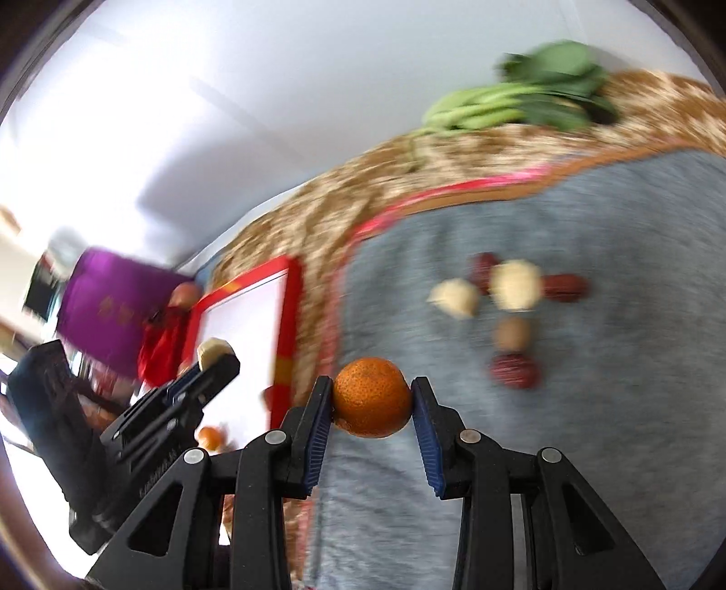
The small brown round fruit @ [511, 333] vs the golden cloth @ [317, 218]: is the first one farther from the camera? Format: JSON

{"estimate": false}

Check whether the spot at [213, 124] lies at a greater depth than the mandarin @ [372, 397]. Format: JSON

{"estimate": true}

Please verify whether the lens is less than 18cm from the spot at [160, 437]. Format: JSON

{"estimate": true}

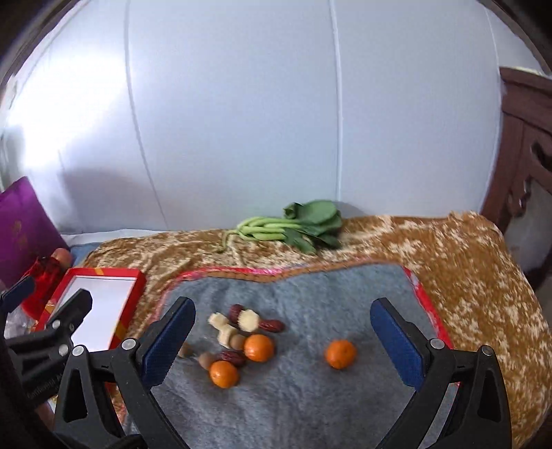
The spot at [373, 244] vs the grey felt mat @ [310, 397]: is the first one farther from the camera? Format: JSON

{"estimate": true}

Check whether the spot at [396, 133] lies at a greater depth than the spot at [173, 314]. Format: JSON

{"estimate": true}

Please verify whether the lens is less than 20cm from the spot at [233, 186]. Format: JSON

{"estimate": false}

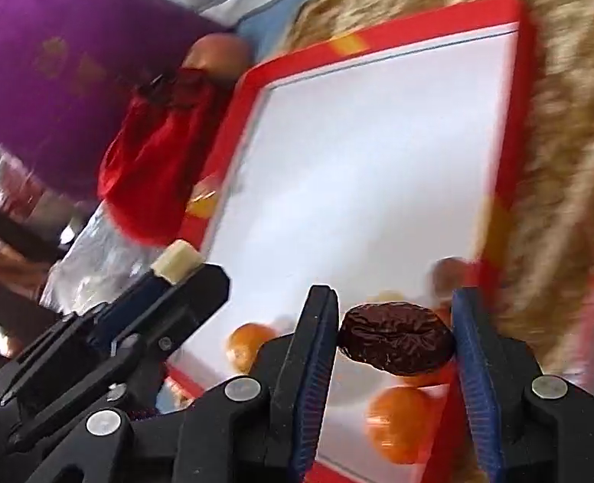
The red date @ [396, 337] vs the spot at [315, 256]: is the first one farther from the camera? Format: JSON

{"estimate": false}

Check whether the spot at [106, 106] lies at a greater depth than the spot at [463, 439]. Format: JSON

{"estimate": true}

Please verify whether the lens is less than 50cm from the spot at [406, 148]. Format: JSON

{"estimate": true}

